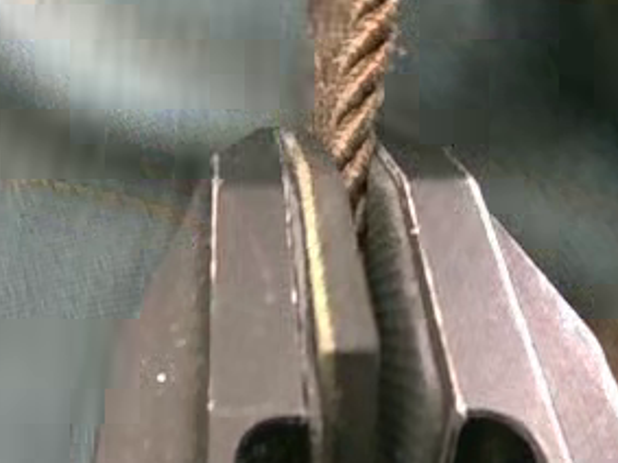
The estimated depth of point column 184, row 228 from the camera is 7.3 cm.
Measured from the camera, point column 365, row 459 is 6.7 cm away.
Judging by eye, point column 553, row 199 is 14.3 cm from the camera.
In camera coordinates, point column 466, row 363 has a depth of 6.2 cm.
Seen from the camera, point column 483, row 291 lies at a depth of 6.7 cm.
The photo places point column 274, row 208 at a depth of 7.2 cm.
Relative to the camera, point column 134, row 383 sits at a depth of 6.3 cm.
